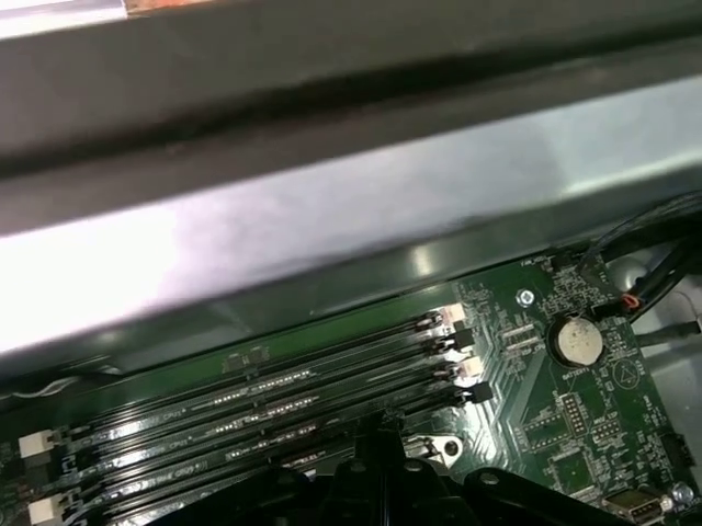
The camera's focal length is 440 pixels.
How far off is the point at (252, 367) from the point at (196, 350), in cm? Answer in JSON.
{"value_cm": 2.2}

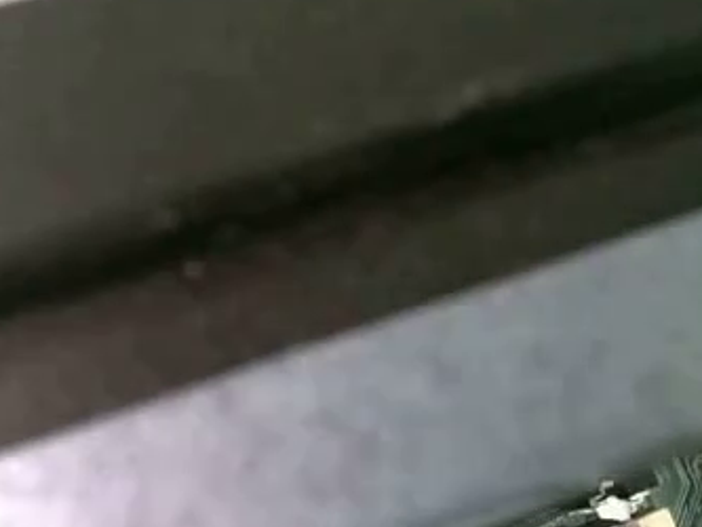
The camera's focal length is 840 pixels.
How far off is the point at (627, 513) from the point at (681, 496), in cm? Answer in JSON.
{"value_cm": 2.2}

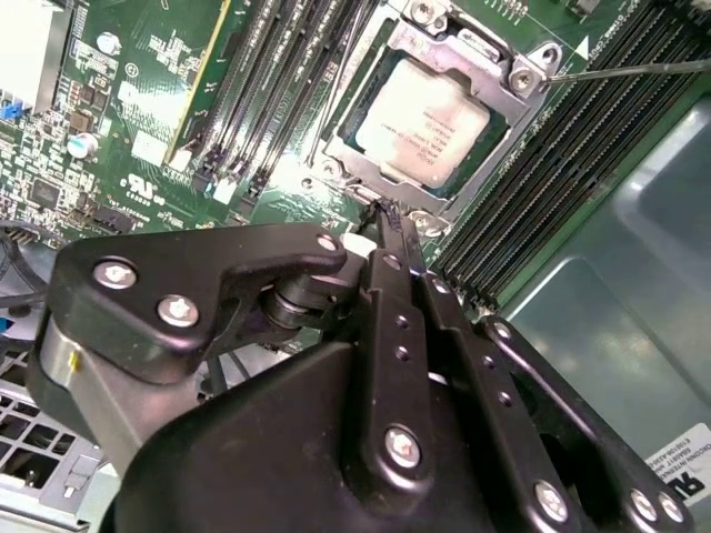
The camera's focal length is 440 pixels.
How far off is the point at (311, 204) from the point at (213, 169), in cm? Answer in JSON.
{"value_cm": 4.6}

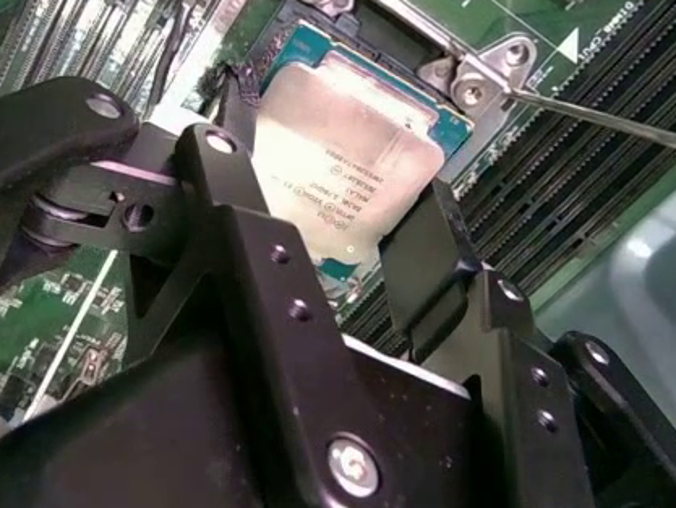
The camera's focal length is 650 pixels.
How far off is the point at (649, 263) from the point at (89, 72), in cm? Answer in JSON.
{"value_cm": 15.8}

